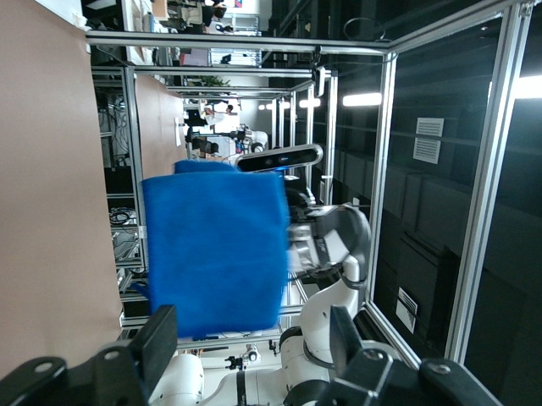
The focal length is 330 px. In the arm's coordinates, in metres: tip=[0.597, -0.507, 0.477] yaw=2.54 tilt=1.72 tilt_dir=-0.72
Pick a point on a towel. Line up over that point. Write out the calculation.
Towel: pixel (212, 255)
Where the gripper would land: left of the image
Gap right in the image ≈ -0.050 m, after correcting for the viewing angle (in raw pixels, the point is right of the landing spot)
Gap up in the image ≈ -0.024 m
Image right, in the arm's axes = (cos(yaw), sin(yaw)) = (cos(2.54), sin(2.54)) = (-0.824, 0.566)
Image up, in the arm's axes = (-sin(yaw), cos(yaw)) = (-0.566, -0.824)
Move = gap right * image right + gap up * image up = -0.050 * (-0.824, 0.566) + (-0.024) * (-0.566, -0.824) = (0.055, -0.009) m
Goal = tip + move = (0.597, -0.507) + (0.055, -0.009) = (0.652, -0.516) m
Length of the move = sqrt(0.055^2 + (-0.009)^2) = 0.056 m
Already lined up (within 0.02 m)? 0.056 >= 0.02, so no
